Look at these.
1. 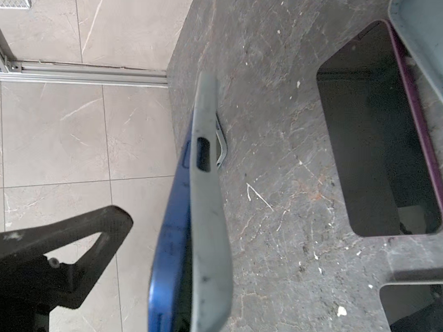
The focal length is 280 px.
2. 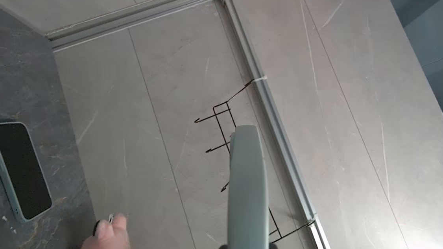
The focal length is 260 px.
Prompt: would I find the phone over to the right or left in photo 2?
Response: Left.

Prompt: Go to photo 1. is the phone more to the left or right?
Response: Right.

